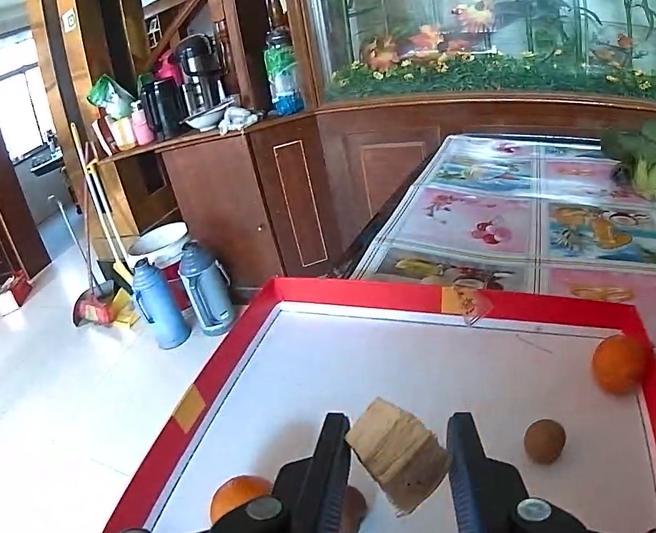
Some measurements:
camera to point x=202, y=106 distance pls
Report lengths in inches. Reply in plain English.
In camera coordinates, point x=202, y=106 has a depth of 65.8 in.
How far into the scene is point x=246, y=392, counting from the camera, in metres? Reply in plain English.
In this image, the depth of point x=246, y=392 is roughly 0.268 m.
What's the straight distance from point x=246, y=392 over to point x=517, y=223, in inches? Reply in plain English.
The distance of point x=246, y=392 from point x=517, y=223 is about 12.6 in.
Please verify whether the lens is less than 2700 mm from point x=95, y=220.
yep
